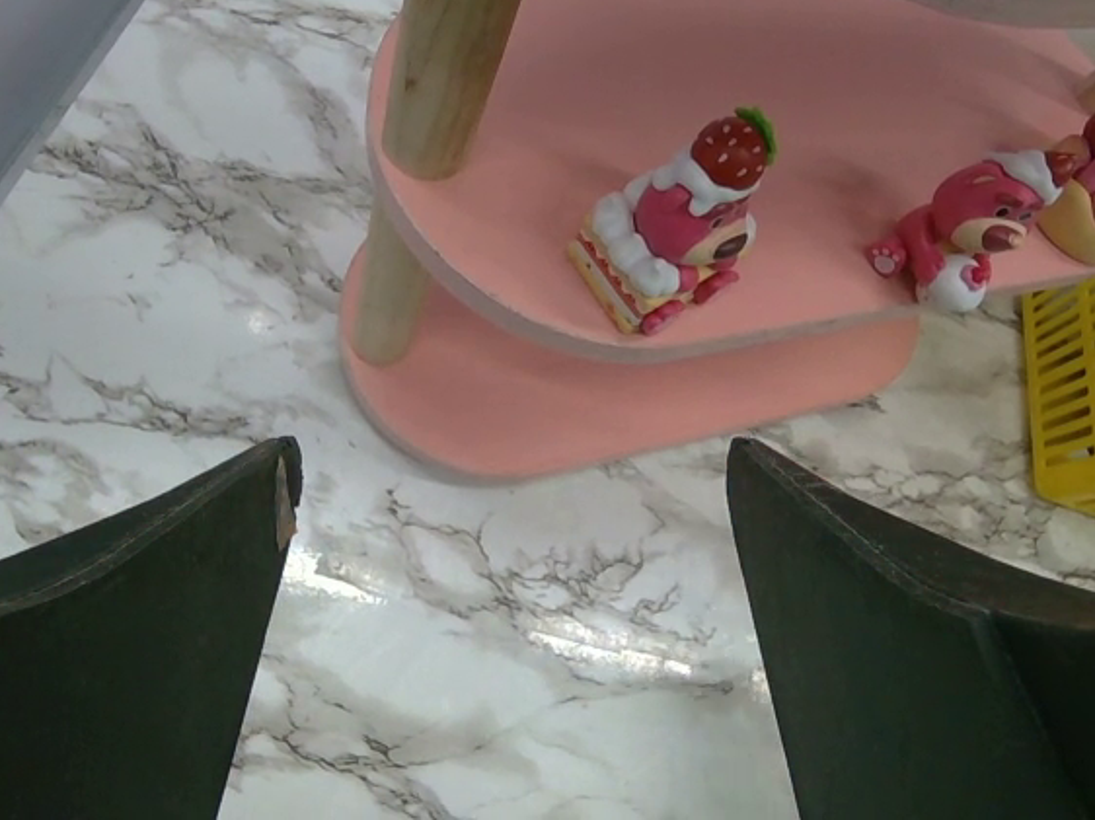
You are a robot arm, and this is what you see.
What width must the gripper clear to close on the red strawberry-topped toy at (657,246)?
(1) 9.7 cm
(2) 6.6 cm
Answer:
2
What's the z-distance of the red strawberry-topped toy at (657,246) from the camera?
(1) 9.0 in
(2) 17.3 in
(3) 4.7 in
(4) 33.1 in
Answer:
1
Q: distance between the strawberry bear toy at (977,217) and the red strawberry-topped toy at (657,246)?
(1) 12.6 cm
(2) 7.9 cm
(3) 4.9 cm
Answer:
1
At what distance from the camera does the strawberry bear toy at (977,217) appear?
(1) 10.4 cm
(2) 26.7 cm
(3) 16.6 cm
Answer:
2
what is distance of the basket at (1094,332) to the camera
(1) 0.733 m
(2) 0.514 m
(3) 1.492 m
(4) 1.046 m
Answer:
2
